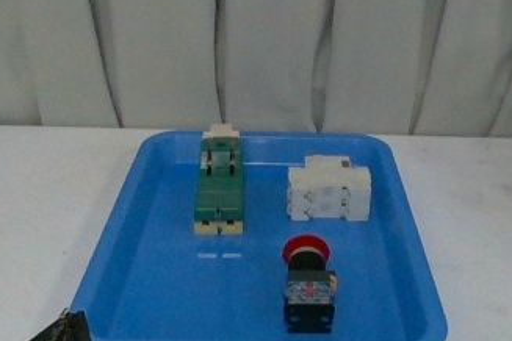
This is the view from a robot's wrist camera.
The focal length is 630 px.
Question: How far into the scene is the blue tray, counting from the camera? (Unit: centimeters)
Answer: 49.7cm.

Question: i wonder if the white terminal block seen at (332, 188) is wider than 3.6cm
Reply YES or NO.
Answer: YES.

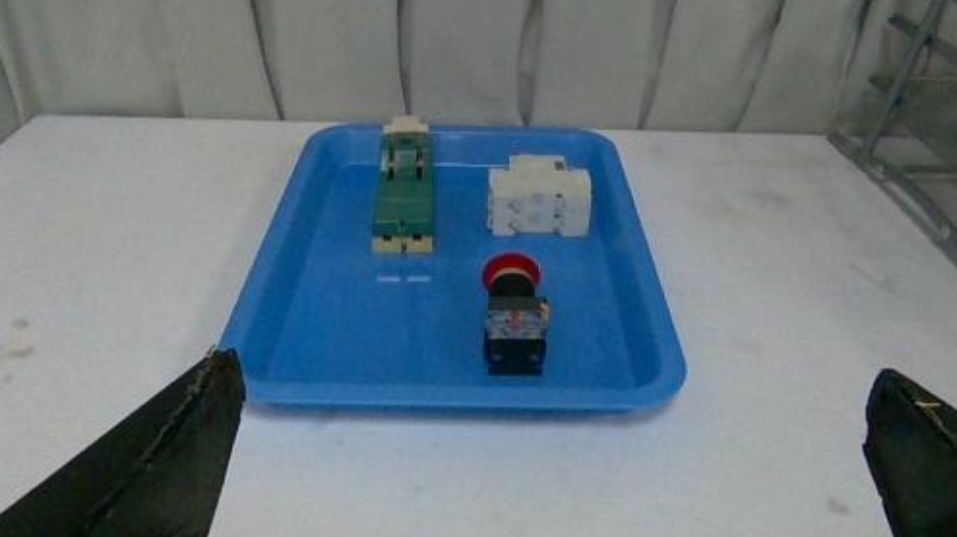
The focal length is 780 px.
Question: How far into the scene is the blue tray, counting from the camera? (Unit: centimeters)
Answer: 49.7cm.

